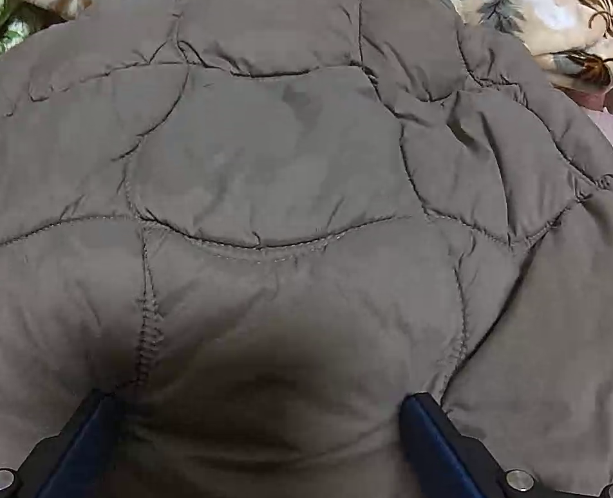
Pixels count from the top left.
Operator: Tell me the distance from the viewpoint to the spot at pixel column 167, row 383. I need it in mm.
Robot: 98 mm
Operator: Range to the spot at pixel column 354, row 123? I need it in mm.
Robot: 150 mm
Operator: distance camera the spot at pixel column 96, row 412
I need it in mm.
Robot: 85 mm
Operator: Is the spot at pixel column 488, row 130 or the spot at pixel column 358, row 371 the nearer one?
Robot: the spot at pixel column 358, row 371
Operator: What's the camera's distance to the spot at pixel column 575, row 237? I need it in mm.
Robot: 126 mm
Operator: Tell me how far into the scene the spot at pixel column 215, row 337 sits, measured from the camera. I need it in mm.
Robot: 101 mm
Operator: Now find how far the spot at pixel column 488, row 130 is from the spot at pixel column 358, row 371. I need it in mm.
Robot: 126 mm
